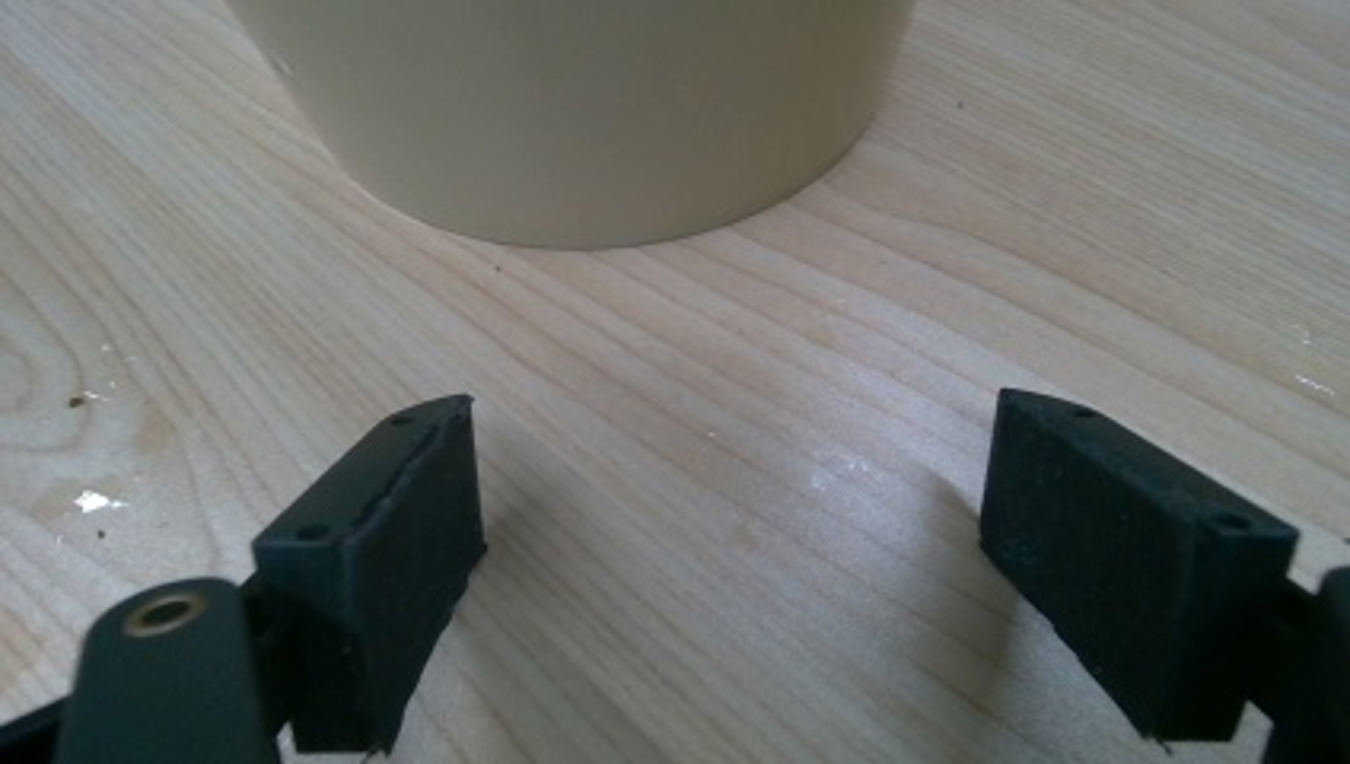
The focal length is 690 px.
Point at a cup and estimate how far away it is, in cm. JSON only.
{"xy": [555, 122], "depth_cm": 10.4}
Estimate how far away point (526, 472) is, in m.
0.109
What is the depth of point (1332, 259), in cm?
13.0
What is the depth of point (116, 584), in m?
0.100
